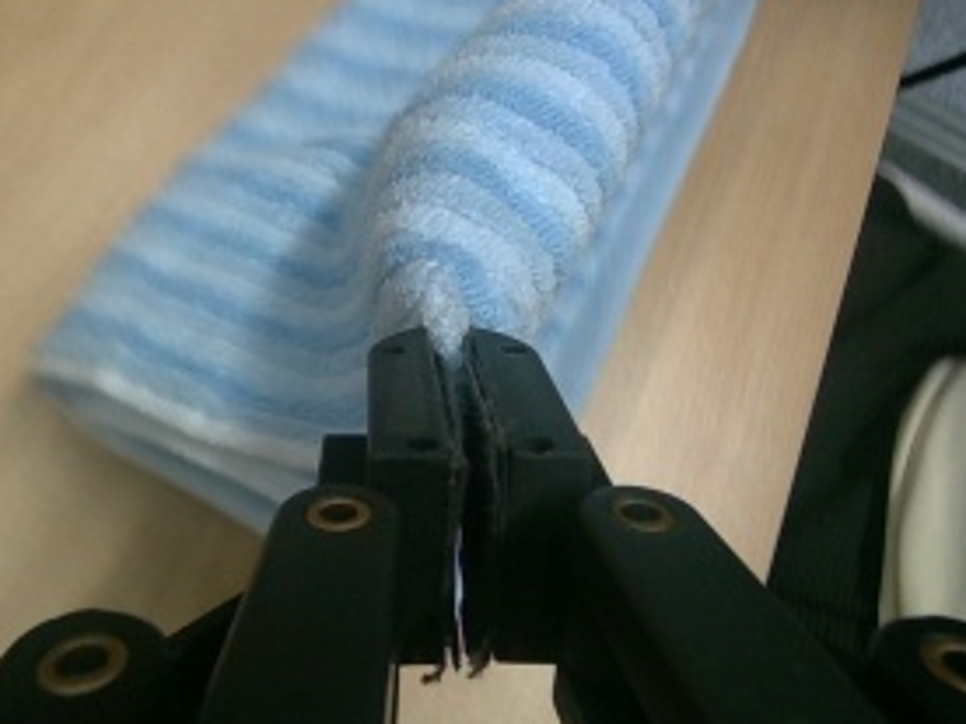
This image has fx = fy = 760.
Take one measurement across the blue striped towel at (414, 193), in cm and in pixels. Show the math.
True size ≈ 13.3 cm
Endpoints: (282, 70), (597, 364)
Apparent size = √((597 - 282)² + (364 - 70)²) = 431 px
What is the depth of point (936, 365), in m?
0.278
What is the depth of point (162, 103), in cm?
23.0
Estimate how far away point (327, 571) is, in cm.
6.6
